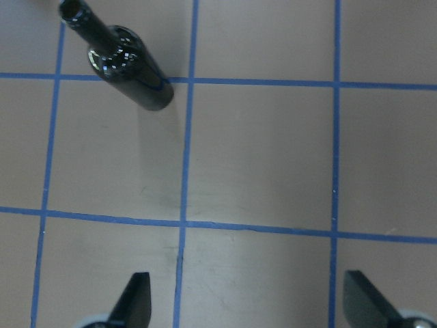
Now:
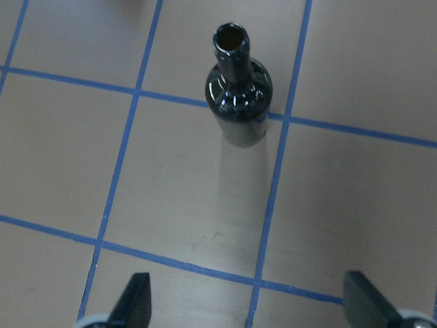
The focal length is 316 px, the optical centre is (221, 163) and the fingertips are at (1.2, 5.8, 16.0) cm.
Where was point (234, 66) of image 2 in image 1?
[88, 31]
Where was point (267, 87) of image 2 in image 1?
[139, 50]
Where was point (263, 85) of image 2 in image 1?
[135, 49]
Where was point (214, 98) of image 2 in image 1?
[97, 67]
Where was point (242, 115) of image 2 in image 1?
[125, 74]
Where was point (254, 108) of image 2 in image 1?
[133, 68]
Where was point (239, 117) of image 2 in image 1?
[123, 76]
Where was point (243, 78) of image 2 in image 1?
[107, 43]
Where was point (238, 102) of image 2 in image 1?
[118, 65]
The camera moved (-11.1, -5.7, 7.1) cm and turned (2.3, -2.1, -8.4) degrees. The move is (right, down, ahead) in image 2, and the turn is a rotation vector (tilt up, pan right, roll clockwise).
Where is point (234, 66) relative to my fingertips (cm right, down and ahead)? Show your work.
In image 1: (88, 31)
Lens distortion: small
With the camera's turn undone = (88, 31) rotated by (-2.3, 2.1, 8.4) degrees = (123, 31)
Disparity in x = 123 - 234 = -111 px
Pixels from centre = 123 - 221 = -98 px
Depth = (focal length * move right - pixels from centre * move ahead) / disparity = (316 * (-11.1) - (-98) * 7.1) / (-111) = (-3507.6 - (-695.8)) / (-111) = -2811.8 / (-111) = 25.3 cm
Right of the camera = (x - centre x) * depth / focal length = (234 - 221) * 25.3 / 316 = 1.0 cm
Down from the camera = (y - centre y) * depth / focal length = (66 - 163) * 25.3 / 316 = -7.8 cm
From the fingertips = (right, down, depth) - fingertips = (1.0, -7.8, 25.3) - (1.2, 5.8, 16.0) = (-0.2, -13.6, 9.3) cm
Would closing now pinch that exact spot? no
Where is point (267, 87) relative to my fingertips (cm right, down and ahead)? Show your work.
In image 1: (139, 50)
Lens distortion: small
With the camera's turn undone = (139, 50) rotated by (-2.3, 2.1, 8.4) degrees = (168, 55)
Disparity in x = 168 - 267 = -99 px
Pixels from centre = 168 - 221 = -53 px
Depth = (focal length * move right - pixels from centre * move ahead) / disparity = (316 * (-11.1) - (-53) * 7.1) / (-99) = (-3507.6 - (-376.3)) / (-99) = -3131.3 / (-99) = 31.6 cm
Right of the camera = (x - centre x) * depth / focal length = (267 - 221) * 31.6 / 316 = 4.6 cm
Down from the camera = (y - centre y) * depth / focal length = (87 - 163) * 31.6 / 316 = -7.6 cm
From the fingertips = (right, down, depth) - fingertips = (4.6, -7.6, 31.6) - (1.2, 5.8, 16.0) = (3.4, -13.4, 15.6) cm
Would closing now pinch that exact spot? no
